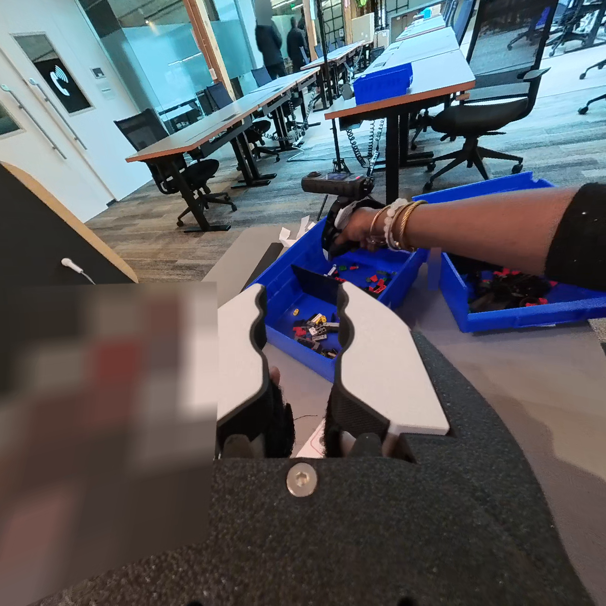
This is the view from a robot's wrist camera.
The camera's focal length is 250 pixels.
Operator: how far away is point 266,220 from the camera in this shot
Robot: 96.5 in
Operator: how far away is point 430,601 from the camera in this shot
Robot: 1.4 in
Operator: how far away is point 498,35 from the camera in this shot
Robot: 66.9 in
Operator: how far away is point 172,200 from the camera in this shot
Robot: 140.6 in
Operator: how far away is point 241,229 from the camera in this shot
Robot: 96.4 in
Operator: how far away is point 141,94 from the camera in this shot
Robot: 169.3 in
